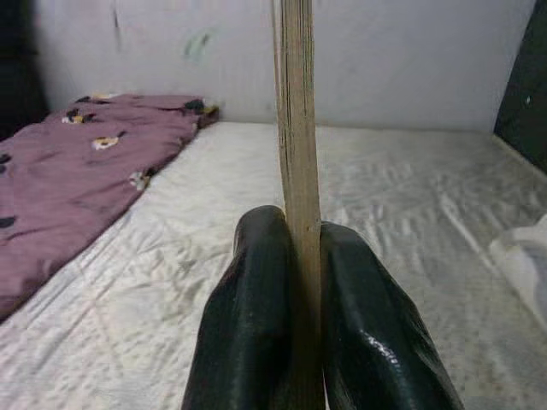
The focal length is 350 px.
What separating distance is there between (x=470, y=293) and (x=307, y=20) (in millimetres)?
652

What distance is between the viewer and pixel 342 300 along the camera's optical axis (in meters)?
0.064

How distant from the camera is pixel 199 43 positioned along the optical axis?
131.8 centimetres

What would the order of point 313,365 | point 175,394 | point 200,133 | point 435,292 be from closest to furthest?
point 313,365 < point 175,394 < point 435,292 < point 200,133

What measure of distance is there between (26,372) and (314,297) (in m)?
0.574

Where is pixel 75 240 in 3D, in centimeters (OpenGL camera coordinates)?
(-40.7, -7.7, -71.8)

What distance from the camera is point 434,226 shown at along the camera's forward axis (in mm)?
783

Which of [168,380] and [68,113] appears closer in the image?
[168,380]

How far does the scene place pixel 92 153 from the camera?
42.56 inches

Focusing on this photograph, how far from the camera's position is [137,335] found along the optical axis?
533mm

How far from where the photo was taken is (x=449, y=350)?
50.8cm

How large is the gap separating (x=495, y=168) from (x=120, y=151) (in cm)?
112.5

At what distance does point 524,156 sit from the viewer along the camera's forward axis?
1066mm

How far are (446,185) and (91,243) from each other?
88.3 centimetres

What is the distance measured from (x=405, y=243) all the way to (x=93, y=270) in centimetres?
62.0

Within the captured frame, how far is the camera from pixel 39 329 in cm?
54.6

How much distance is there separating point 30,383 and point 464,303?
0.662 metres

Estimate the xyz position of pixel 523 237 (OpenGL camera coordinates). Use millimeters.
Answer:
(435, -59, -606)

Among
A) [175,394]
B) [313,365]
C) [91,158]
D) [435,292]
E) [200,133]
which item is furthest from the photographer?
[200,133]

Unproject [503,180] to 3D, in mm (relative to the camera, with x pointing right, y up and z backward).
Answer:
(635, 62, -959)

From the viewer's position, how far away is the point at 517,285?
589 mm

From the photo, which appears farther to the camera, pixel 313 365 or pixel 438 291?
pixel 438 291

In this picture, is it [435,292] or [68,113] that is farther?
[68,113]
